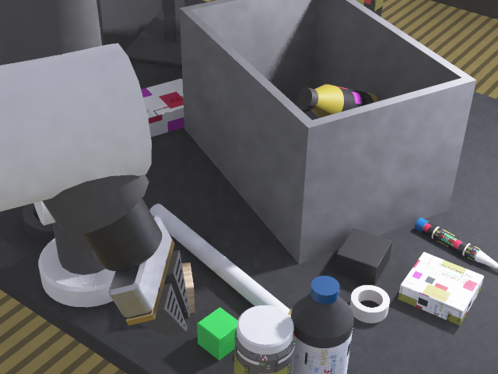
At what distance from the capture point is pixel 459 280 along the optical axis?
101.6 cm

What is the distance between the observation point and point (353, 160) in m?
1.015

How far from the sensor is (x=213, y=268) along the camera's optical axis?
104.6cm

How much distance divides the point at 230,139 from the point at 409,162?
26.8 cm

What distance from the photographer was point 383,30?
1177 millimetres

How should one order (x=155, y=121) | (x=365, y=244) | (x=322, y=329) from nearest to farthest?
(x=322, y=329), (x=365, y=244), (x=155, y=121)

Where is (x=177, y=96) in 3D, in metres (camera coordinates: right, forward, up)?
(-0.123, 1.353, 0.155)

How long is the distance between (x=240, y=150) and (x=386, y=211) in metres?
0.228

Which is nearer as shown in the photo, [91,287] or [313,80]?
[91,287]

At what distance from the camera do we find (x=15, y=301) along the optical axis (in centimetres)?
223.4

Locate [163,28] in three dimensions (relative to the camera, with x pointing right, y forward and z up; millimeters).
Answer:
(-177, 1628, 327)

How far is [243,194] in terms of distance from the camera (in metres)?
1.188

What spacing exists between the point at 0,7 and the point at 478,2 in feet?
11.589

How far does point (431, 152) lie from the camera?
1082mm

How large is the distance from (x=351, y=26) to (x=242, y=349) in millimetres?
622

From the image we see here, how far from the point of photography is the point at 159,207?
1130mm

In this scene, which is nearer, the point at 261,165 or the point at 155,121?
the point at 261,165
